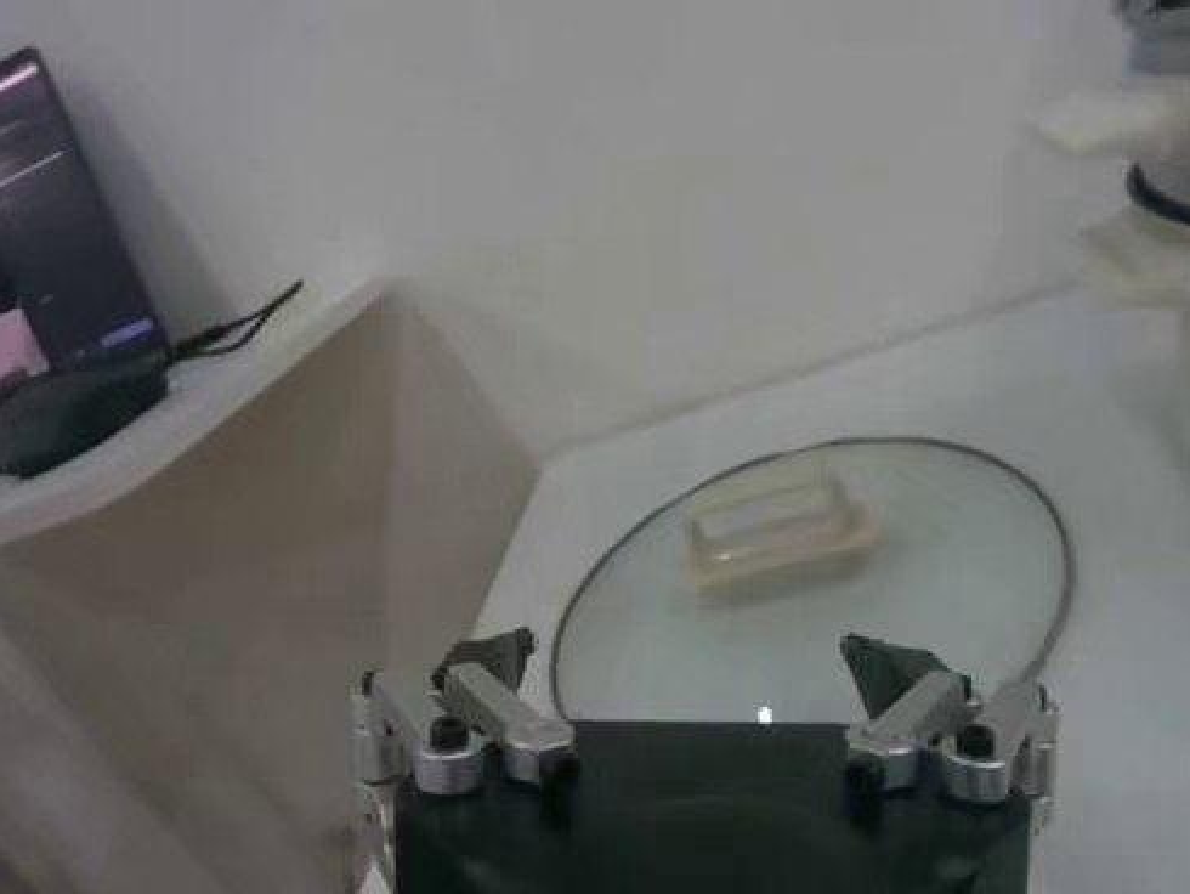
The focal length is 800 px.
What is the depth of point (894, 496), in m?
0.472
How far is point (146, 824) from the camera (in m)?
0.951
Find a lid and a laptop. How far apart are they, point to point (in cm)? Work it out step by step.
Lid: pixel (890, 538), depth ≈ 44.2 cm
Laptop: pixel (10, 290), depth ≈ 66.2 cm
Gap across the image ≈ 69.6 cm
Depth gap = 66.2 - 44.2 = 22.0 cm
Straight-line distance = √(gap across the image² + depth gap²) = √(69.6² + 22.0²) = 73.0 cm
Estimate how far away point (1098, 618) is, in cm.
34.5
